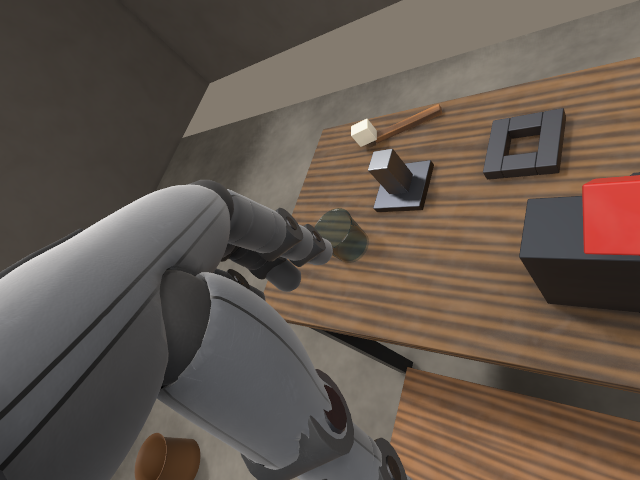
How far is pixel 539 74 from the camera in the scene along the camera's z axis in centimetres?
180.4

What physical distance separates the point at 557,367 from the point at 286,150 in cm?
237.6

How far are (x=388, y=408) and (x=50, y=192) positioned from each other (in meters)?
3.048

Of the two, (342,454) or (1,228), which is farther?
(1,228)

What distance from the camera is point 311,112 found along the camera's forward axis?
2.796m

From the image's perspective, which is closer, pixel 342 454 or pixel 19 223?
pixel 342 454

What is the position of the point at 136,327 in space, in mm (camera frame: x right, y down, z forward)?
(-31, 15, 70)

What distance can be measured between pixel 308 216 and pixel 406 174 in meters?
0.317

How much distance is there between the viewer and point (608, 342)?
58.4 centimetres

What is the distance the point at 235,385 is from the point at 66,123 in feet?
12.713

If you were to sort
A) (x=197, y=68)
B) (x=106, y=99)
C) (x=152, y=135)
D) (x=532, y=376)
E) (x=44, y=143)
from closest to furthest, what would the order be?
1. (x=532, y=376)
2. (x=44, y=143)
3. (x=106, y=99)
4. (x=152, y=135)
5. (x=197, y=68)

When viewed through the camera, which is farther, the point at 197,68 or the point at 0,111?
the point at 197,68

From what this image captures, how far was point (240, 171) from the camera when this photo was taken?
118.73 inches

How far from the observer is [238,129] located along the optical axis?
335.3cm

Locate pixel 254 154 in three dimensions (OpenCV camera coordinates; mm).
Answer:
(-484, -632, 3006)

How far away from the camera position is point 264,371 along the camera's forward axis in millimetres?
88

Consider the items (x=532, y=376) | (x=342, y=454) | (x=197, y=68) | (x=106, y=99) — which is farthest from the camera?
(x=197, y=68)

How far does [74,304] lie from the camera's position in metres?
0.064

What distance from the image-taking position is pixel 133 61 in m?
3.652

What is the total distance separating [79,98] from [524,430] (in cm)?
377.2

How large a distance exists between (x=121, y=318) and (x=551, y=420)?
1023mm

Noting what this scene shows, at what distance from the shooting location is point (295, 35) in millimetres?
3312

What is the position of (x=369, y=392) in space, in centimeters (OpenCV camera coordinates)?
(19.5, 60.0, 160.2)
